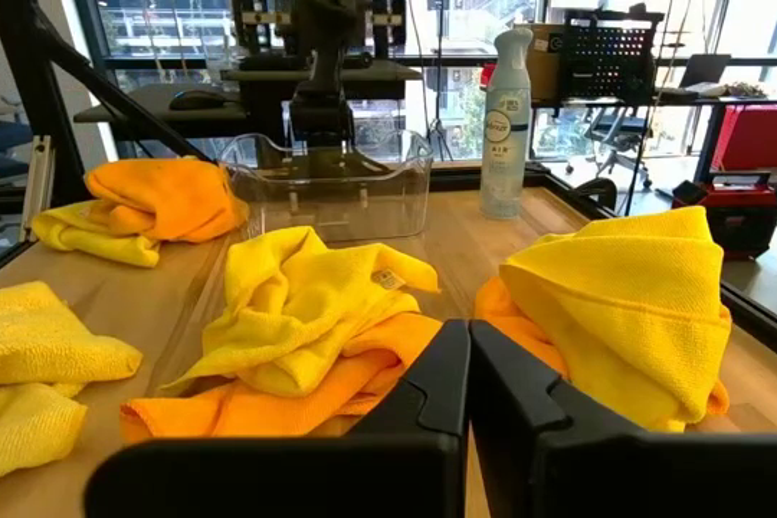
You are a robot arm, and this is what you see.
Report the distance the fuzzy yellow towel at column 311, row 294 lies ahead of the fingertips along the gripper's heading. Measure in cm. about 23.0 cm
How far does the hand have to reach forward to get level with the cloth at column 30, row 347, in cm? about 17.3 cm
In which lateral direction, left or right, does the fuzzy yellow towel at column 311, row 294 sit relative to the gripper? left
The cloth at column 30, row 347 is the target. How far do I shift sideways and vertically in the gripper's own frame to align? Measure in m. left by 0.277 m / down by 0.108 m
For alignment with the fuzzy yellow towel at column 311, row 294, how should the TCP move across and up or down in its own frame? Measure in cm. left by 10.0 cm / down by 9.5 cm
